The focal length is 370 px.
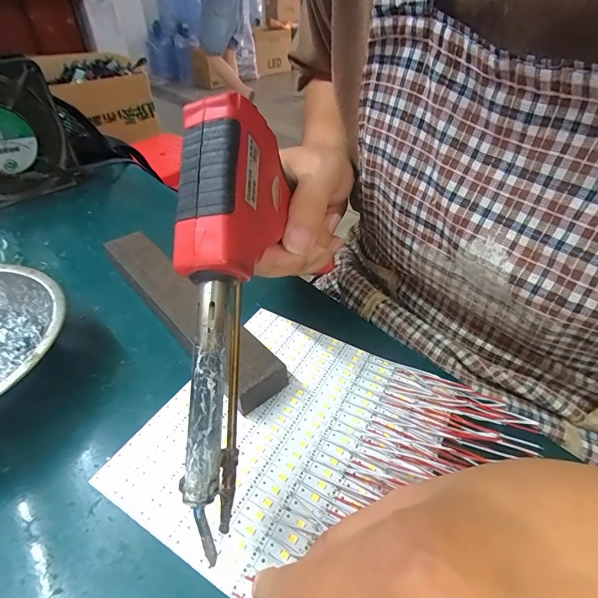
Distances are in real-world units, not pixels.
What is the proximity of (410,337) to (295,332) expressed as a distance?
7.8 cm

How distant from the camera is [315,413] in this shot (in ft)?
0.673

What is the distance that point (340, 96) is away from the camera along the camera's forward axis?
0.239 meters

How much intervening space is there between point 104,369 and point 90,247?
15.0 centimetres

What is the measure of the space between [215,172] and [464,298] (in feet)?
0.501

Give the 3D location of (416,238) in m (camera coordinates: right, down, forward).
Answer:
(0.069, -0.035, 0.217)

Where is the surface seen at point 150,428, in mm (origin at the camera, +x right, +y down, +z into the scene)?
(-79, 69, 198)

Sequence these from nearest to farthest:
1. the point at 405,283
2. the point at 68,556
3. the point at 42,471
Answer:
the point at 68,556
the point at 42,471
the point at 405,283

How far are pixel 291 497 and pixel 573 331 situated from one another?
5.98 inches

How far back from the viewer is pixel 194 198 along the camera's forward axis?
15.1cm

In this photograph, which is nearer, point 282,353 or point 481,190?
point 481,190

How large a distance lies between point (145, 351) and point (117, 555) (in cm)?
11.4

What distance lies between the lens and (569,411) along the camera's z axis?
0.215m

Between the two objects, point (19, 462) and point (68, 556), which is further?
point (19, 462)

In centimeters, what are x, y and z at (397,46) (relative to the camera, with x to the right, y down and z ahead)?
(5.0, -12.9, 18.9)

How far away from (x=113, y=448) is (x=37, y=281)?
4.67 inches

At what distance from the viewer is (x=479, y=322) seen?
23.2cm

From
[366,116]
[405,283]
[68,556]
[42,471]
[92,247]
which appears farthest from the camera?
[92,247]

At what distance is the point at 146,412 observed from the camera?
0.205 meters

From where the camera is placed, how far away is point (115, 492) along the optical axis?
0.568 feet

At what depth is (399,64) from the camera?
19.1 cm

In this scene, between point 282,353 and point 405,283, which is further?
point 405,283

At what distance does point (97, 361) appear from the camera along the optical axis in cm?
22.9
